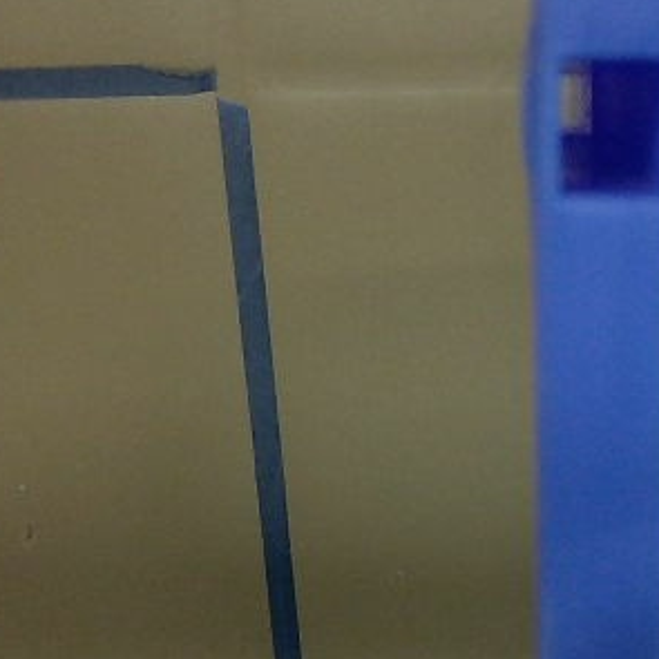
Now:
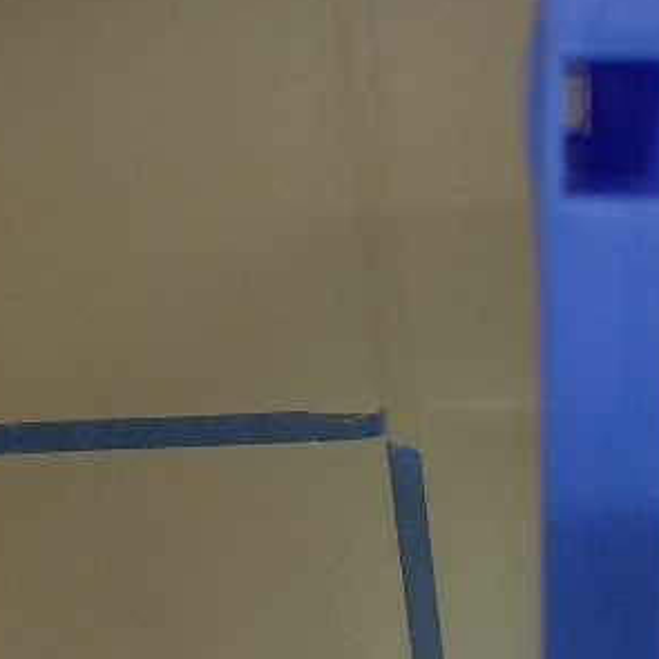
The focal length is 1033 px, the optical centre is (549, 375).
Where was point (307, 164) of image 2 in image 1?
out of view
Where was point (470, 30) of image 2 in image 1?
out of view
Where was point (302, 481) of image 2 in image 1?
[138, 135]
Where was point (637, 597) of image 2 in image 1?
moved
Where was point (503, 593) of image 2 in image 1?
[322, 256]
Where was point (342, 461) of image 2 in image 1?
[174, 115]
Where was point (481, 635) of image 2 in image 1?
[301, 300]
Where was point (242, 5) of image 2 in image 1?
out of view
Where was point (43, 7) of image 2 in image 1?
out of view
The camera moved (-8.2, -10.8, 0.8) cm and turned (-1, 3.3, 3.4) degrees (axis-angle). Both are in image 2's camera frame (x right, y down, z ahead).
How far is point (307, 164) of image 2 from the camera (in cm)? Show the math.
In image 1: out of view, so can't triangulate
Depth ≈ 29.5 cm
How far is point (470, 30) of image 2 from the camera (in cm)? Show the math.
In image 1: out of view, so can't triangulate
Depth ≈ 28.2 cm
